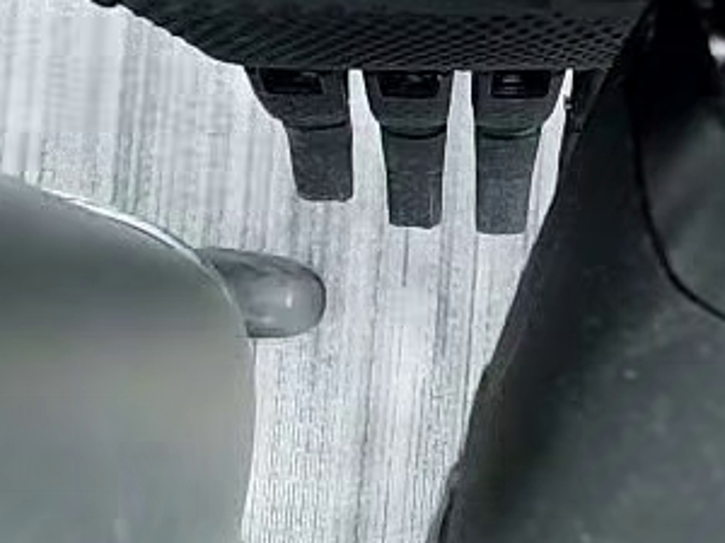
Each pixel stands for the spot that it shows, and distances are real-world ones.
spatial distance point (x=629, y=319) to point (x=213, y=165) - 20.7 inches.
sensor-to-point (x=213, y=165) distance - 22.1 inches.
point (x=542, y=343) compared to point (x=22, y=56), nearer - Point (x=542, y=343).
